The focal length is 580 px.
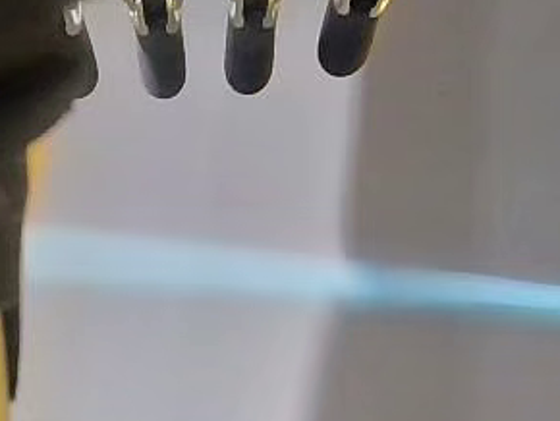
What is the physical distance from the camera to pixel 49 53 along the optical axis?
67 millimetres

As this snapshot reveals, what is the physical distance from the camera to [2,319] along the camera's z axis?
0.097m

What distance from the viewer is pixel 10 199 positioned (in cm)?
7.5

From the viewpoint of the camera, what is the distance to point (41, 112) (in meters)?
0.069

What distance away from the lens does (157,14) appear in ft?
0.443

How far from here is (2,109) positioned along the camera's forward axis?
0.065 meters

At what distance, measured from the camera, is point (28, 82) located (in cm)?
6.7

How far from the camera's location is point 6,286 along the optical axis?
0.090 metres

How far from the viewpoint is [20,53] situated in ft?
0.212
